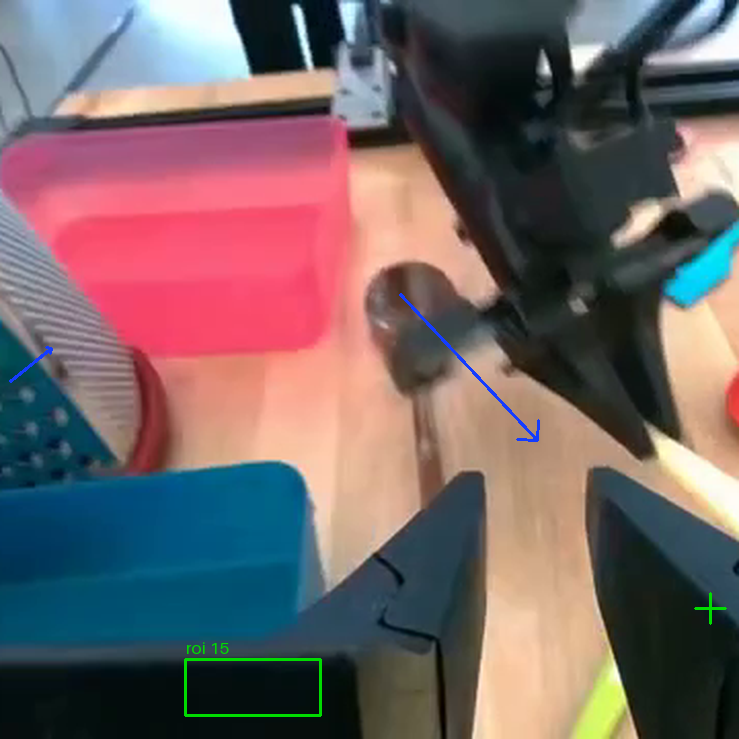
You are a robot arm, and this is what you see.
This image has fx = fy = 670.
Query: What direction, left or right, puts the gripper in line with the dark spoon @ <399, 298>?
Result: left
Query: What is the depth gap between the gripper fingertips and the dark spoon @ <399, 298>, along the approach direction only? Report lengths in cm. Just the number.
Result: 30.6
